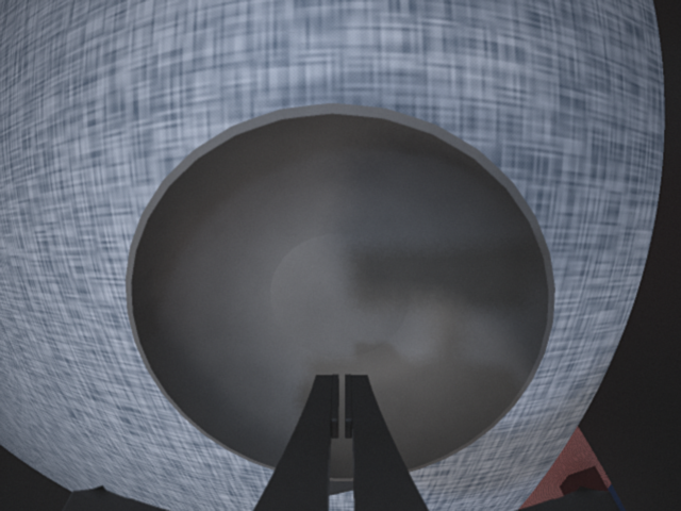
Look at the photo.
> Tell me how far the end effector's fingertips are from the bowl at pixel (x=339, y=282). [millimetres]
56
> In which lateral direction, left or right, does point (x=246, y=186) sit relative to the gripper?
left
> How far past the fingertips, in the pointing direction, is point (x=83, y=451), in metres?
0.068
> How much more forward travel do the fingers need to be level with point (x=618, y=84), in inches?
2.1
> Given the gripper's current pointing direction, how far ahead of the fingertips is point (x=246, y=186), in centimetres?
4.0
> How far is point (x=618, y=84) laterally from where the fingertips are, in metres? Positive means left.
-0.150
